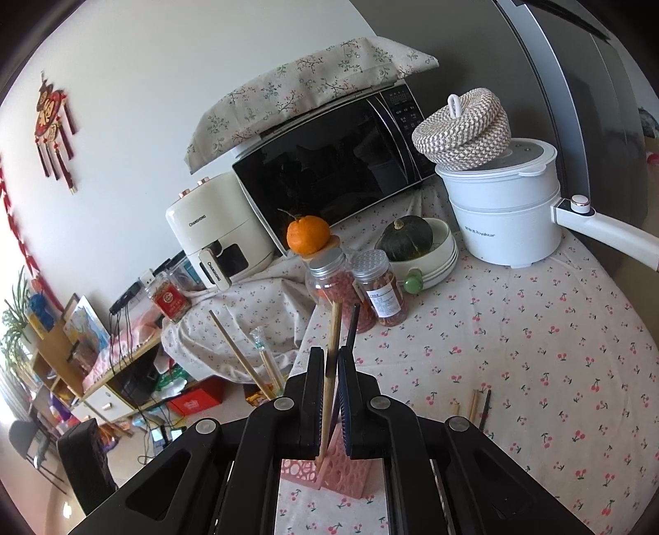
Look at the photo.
- Please report the distance between the lens and the spot at (x=520, y=194). Answer in m.
- 0.266 m.
- How far does the camera sit from the spot at (x=483, y=193), in m?
- 0.303 m.
- In the actual world, the spot at (x=520, y=194) is how far from the spot at (x=314, y=429), in m?
- 0.380 m.
- How far apart are the spot at (x=298, y=284) and the spot at (x=483, y=193) in real space, point to point, in m?
- 0.473 m.
- Estimate the camera's range to the spot at (x=298, y=284). Answer in m.
- 0.644 m.
- which is nearer, the spot at (x=240, y=154) or the spot at (x=314, y=429)
- The spot at (x=314, y=429).
- What's the straight distance from the spot at (x=269, y=160) over to the spot at (x=240, y=154), in m?
- 0.066 m.
